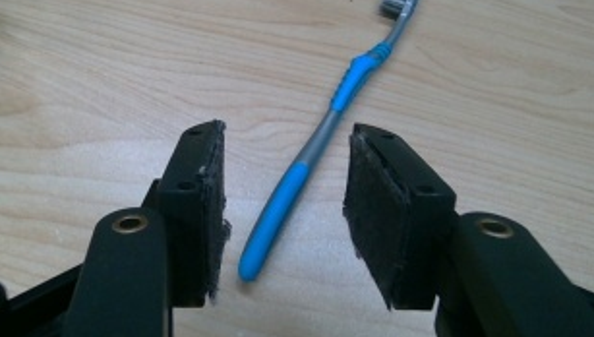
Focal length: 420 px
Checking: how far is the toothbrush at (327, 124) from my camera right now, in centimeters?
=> 17.8 centimeters
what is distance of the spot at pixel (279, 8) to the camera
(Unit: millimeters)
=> 222 millimeters
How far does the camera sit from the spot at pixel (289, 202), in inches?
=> 6.2 inches
